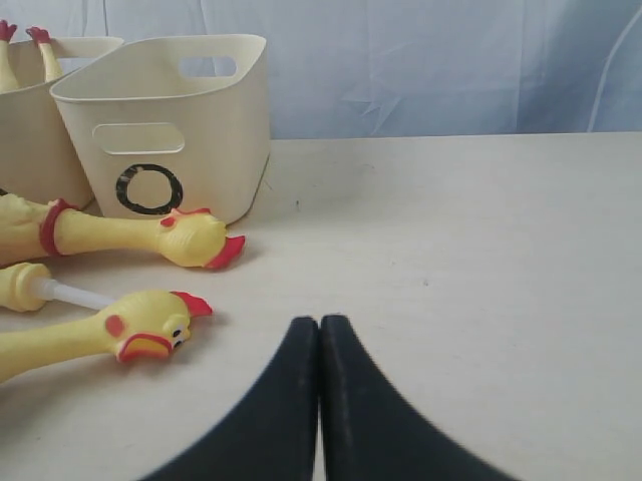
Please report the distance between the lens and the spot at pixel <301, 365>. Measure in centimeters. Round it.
9 centimetres.
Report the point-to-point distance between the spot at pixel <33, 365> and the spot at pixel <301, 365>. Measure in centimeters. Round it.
I get 29 centimetres.
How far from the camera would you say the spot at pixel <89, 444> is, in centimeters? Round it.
31 centimetres, roughly.
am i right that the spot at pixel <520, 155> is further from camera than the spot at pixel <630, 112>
no
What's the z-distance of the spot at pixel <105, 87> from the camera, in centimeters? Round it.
Looks like 55 centimetres.
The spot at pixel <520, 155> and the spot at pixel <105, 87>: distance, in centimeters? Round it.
Roughly 49 centimetres.
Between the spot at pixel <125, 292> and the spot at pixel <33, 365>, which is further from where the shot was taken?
Probably the spot at pixel <125, 292>.
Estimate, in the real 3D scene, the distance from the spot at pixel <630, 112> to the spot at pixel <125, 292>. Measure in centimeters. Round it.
roughly 76 centimetres
